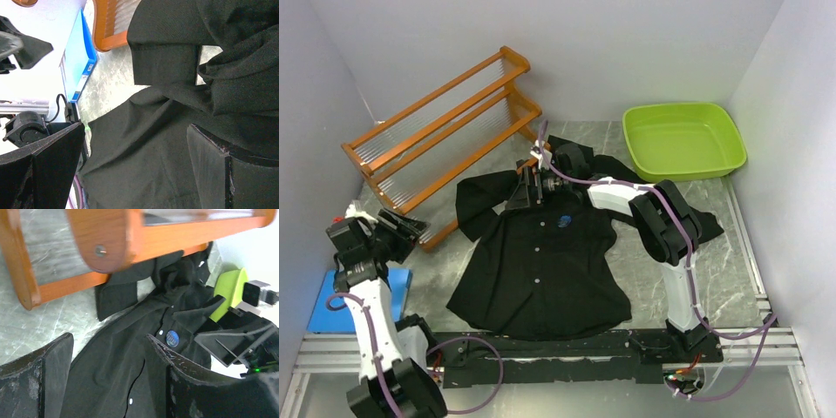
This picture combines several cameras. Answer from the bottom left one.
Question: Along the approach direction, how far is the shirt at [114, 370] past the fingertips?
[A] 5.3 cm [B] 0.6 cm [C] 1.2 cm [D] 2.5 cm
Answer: A

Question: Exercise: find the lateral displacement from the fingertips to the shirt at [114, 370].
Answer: right: 0.4 cm

